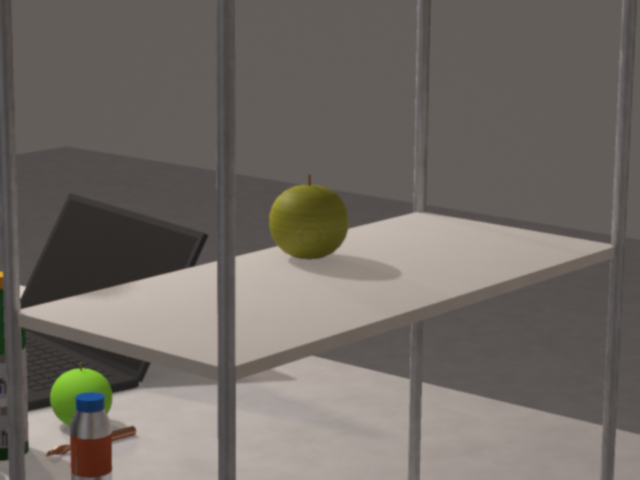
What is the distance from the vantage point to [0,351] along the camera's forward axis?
6.111ft

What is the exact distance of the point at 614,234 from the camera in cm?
153.2

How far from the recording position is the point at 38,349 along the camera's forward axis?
2.272 m

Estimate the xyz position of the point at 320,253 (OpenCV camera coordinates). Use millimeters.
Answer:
(0, 11, 1456)

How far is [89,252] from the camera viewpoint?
2.329 metres

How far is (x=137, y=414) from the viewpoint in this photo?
2.050 meters

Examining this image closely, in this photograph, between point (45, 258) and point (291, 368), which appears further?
point (45, 258)

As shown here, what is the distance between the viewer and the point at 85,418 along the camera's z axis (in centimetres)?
179.0

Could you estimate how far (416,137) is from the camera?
1658mm

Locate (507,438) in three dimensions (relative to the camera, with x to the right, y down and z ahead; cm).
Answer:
(21.5, 22.8, 197.8)

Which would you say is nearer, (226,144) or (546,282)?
(226,144)

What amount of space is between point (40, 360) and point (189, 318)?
3.205ft

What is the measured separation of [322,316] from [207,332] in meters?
0.096

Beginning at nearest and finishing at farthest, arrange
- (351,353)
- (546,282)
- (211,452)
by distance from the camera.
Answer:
(211,452), (351,353), (546,282)

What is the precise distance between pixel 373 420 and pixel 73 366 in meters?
0.412

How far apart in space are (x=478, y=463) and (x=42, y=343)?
0.684m

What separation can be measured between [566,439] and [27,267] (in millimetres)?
3980

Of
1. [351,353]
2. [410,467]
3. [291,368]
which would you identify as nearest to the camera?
[410,467]

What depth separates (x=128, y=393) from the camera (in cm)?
213.0

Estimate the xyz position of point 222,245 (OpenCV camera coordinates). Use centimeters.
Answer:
(-6.4, 0.4, 113.4)

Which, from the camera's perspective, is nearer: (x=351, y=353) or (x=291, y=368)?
(x=291, y=368)

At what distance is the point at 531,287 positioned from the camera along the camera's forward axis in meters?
5.545

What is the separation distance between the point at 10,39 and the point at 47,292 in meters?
1.141
